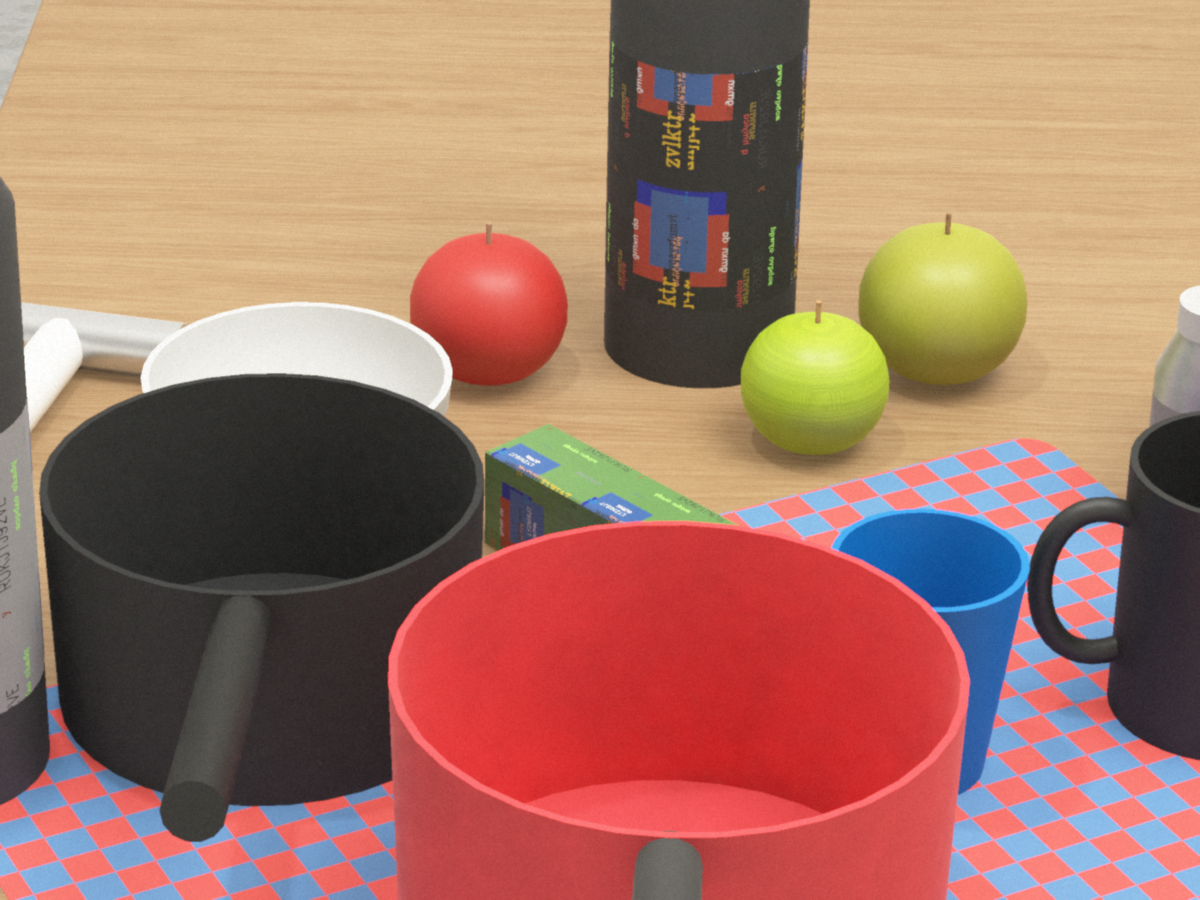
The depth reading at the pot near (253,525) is 5.1 feet.
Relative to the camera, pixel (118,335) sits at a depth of 5.6 feet.
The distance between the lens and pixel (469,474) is 4.9 feet.
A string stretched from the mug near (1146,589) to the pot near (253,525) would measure 1.2 feet.
